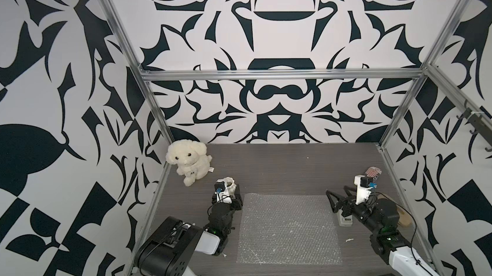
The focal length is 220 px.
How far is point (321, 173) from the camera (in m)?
1.090
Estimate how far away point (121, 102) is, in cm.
85.1
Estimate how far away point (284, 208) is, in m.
0.984
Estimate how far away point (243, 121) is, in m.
1.163
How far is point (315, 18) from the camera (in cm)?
79.6
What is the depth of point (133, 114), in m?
0.923
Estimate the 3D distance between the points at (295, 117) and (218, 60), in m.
0.450
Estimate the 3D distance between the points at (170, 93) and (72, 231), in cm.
66.5
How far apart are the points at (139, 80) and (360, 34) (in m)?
0.915
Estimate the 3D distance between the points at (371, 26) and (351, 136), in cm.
56.0
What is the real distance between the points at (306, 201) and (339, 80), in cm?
56.1
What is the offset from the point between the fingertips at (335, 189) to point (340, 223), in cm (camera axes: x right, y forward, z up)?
5.8, 11.7, -15.2
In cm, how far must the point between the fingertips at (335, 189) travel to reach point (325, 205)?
20.2
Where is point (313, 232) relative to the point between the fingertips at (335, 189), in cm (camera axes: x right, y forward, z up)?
-5.9, 10.2, -18.8
